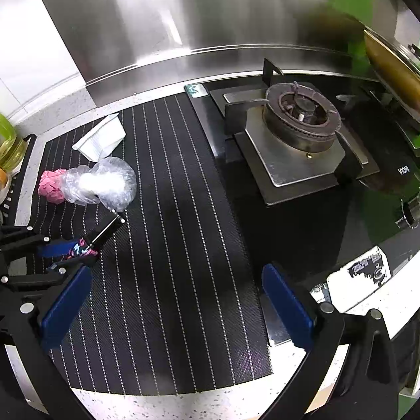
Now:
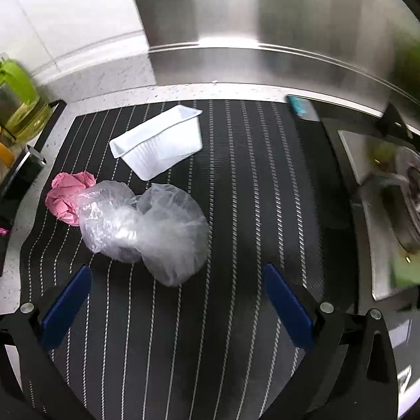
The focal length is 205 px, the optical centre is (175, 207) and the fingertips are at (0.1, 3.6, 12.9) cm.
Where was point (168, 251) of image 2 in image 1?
[114, 189]
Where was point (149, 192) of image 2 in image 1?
[98, 163]
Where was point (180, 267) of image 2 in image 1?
[122, 197]
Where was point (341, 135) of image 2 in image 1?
[226, 97]
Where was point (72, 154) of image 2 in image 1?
[49, 163]
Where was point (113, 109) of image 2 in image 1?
[70, 130]
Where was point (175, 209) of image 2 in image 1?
[111, 166]
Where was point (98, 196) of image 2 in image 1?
[69, 172]
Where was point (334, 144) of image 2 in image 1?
[219, 105]
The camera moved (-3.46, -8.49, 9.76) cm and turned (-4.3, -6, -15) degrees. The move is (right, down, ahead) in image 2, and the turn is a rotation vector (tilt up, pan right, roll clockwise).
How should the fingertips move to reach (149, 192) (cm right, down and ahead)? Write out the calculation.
In image 1: (98, 163)
Lens distortion: too large to triangulate
Depth ≈ 15.7 cm
Right of the camera = (x − centre x) × depth ÷ focal length = (149 − 175) × 15.7 ÷ 205 = -2.0 cm
Down from the camera = (y − centre y) × depth ÷ focal length = (192 − 207) × 15.7 ÷ 205 = -1.1 cm
From the fingertips = (right, down, depth) − fingertips = (-2.0, -1.1, 15.7) − (0.1, 3.6, 12.9) = (-2.1, -4.7, 2.8) cm
Is that point where the fingertips would close? no
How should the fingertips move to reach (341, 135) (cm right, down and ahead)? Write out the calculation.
In image 1: (226, 97)
Lens distortion: too large to triangulate
Depth ≈ 16.8 cm
Right of the camera ≈ 19.3 cm
Down from the camera ≈ -8.4 cm
From the fingertips = (right, down, depth) − fingertips = (19.3, -8.4, 16.8) − (0.1, 3.6, 12.9) = (19.2, -12.0, 3.9) cm
Is that point where the fingertips would close? no
